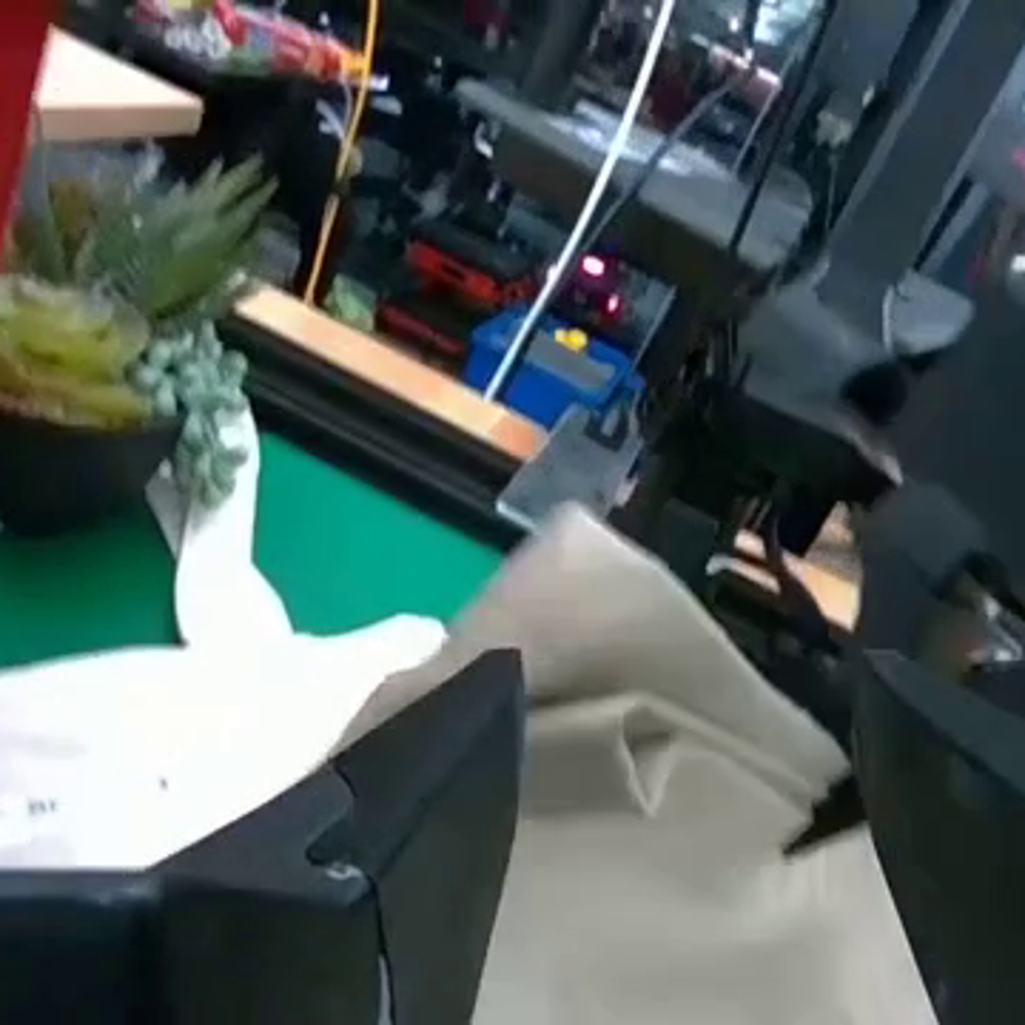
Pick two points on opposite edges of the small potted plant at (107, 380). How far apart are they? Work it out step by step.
Real span: about 12.1 cm
Opposite edges: (94, 520), (127, 174)
Apparent span = sqrt((127 - 94)^2 + (520 - 174)^2) = 348 px
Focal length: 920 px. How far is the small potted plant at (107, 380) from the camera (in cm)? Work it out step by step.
Distance from the camera = focal length * real span / apparent span = 920 * 12.1 / 348 = 32.0 cm
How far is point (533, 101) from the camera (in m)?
0.854
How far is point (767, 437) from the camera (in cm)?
39.7
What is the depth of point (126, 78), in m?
0.785
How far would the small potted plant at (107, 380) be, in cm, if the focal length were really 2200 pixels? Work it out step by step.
Distance from the camera = focal length * real span / apparent span = 2200 * 12.1 / 348 = 76.5 cm
